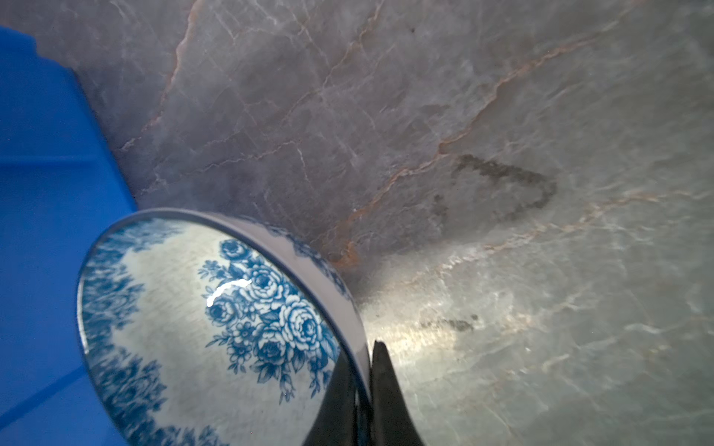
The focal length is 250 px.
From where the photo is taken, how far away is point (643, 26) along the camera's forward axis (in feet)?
0.29

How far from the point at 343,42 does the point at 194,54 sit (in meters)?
0.08

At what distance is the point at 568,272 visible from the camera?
110 millimetres

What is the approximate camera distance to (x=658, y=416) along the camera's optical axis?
0.11m

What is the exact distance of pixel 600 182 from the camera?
10.0 centimetres

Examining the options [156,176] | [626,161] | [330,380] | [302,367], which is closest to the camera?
[330,380]

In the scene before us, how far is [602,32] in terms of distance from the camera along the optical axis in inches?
3.56

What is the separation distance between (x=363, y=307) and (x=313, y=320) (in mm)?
29

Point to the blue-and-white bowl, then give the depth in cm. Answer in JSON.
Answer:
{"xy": [216, 316], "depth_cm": 12.7}

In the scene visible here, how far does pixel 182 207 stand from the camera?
15.5 centimetres

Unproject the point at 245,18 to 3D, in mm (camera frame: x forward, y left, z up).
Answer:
(121, 56, 89)

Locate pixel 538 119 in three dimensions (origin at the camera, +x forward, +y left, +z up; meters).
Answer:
(0.101, -0.071, 0.036)

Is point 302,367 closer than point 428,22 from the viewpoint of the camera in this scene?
No

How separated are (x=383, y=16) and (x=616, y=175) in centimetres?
11.2

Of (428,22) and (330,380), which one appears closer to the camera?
(330,380)

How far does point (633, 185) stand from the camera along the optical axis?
0.10 meters

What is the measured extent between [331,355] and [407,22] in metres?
0.14

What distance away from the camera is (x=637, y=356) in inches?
4.34
